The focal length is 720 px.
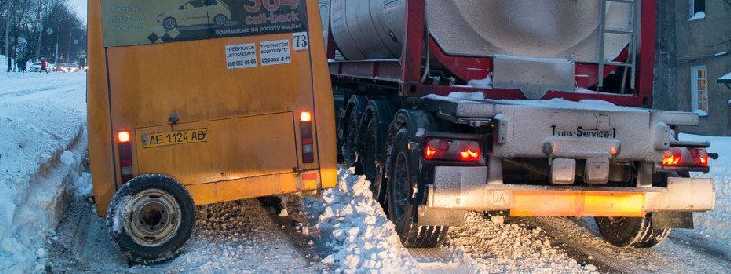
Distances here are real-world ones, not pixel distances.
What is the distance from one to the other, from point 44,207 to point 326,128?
8.73 feet

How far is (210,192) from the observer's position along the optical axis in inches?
257

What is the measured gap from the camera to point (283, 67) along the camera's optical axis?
6617mm

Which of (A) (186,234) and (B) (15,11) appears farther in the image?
(B) (15,11)

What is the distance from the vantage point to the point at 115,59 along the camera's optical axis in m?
6.24

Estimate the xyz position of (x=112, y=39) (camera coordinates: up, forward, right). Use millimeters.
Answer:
(846, 6250, -2197)

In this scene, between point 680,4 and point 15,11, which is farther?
point 15,11

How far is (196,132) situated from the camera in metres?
6.43

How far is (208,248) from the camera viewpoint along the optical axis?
644cm

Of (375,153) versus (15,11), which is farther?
(15,11)

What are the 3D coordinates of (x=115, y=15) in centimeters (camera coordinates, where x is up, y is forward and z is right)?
(107, 628, -218)

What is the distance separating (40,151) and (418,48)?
498 cm

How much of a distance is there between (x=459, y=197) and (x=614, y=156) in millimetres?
1277

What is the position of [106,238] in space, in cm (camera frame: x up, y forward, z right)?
(-96, 677, -244)

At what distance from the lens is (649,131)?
577cm

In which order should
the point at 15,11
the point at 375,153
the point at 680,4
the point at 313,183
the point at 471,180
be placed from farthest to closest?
the point at 15,11 → the point at 680,4 → the point at 375,153 → the point at 313,183 → the point at 471,180

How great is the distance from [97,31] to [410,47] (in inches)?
110

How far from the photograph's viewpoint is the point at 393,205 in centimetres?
687

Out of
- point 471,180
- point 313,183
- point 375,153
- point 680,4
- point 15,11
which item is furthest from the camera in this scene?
point 15,11

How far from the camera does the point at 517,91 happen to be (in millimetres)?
6812

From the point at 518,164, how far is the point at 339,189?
10.7ft

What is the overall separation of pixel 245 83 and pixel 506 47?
98.4 inches

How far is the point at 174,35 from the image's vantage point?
21.0ft
